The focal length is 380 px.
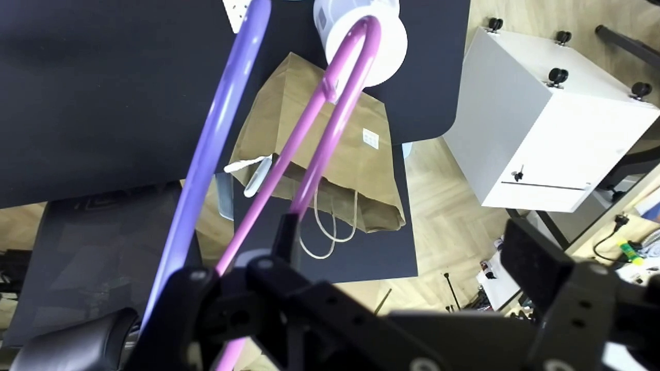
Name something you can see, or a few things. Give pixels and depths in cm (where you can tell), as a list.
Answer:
- kettle [393, 54]: 56.9 cm
- purple hanger [216, 123]
- counter [102, 98]: 75.3 cm
- pink hanger [334, 132]
- floor [433, 185]: 205.0 cm

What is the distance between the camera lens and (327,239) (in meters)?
0.880

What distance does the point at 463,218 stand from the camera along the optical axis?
2.258 meters

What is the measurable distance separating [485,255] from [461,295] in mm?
472

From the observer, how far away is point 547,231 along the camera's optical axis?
188.7cm

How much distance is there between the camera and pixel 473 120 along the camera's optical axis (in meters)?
1.467

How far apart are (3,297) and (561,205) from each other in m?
3.034

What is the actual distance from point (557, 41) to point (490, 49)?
16.01 inches

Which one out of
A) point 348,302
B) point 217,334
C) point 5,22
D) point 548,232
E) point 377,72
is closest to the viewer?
point 348,302

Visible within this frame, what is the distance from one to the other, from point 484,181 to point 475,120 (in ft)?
0.822

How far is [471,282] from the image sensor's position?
2733mm

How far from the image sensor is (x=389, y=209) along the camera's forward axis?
0.679 m

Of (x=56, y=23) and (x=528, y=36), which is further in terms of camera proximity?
(x=528, y=36)

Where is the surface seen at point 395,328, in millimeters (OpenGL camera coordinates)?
(13, -29, -79)

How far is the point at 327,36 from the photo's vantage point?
55.6 cm

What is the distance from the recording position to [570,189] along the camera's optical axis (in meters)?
1.374

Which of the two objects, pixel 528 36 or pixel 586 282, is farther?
pixel 528 36

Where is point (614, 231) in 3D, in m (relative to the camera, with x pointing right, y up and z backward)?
(1.009, -0.155, -1.348)
